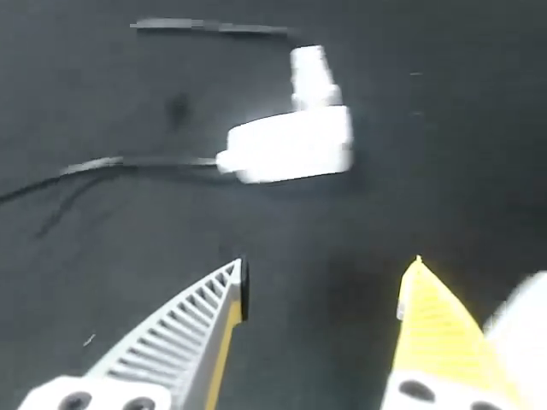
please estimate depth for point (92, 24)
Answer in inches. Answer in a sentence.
The distance between the lens and point (92, 24) is 10 inches.

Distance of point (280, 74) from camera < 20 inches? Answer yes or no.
Yes

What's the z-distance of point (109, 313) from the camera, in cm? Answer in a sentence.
From the viewpoint of this photo, point (109, 313) is 19 centimetres away.

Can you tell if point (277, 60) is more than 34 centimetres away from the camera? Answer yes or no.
No

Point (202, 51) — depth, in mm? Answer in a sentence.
The distance between the lens and point (202, 51) is 235 millimetres.

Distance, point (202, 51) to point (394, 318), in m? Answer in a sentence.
The Euclidean distance from point (202, 51) to point (394, 318) measures 0.18 metres.

